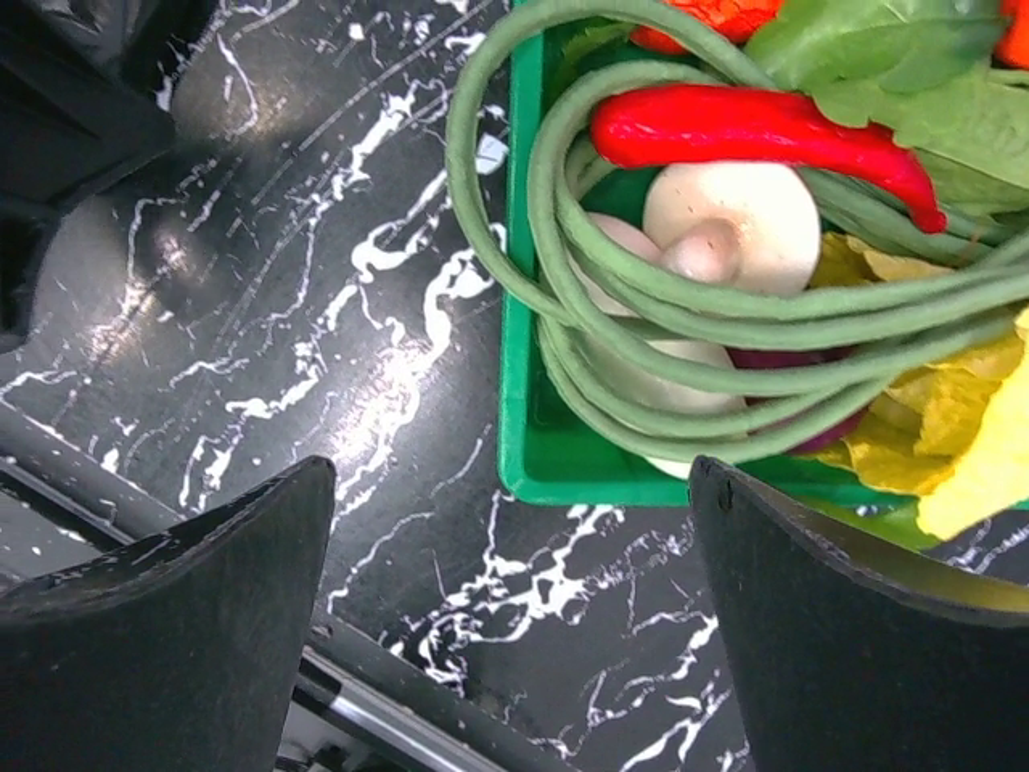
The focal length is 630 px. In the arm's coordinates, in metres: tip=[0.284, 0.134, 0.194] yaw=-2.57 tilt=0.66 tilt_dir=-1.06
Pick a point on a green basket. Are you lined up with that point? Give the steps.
Green basket: pixel (555, 462)
Where the gripper would land if lowered vertically: (504, 377)
Offset right in the picture ≈ 0.023 m
Offset up in the picture ≈ -0.045 m
Picture right, in the arm's axes = (cos(yaw), sin(yaw)) = (cos(-2.57), sin(-2.57)) = (-0.841, -0.541)
Picture up, in the arm's axes = (-sin(yaw), cos(yaw)) = (0.541, -0.841)
Move = offset right * picture right + offset up * picture up = 0.023 * (-0.841, -0.541) + (-0.045) * (0.541, -0.841) = (-0.044, 0.025) m
New position = tip + move = (0.284, 0.134) + (-0.044, 0.025) = (0.240, 0.159) m
Length of the move = sqrt((-0.044)^2 + 0.025^2) = 0.051 m
Lined up (within 0.02 m)? 0.051 >= 0.02, so no
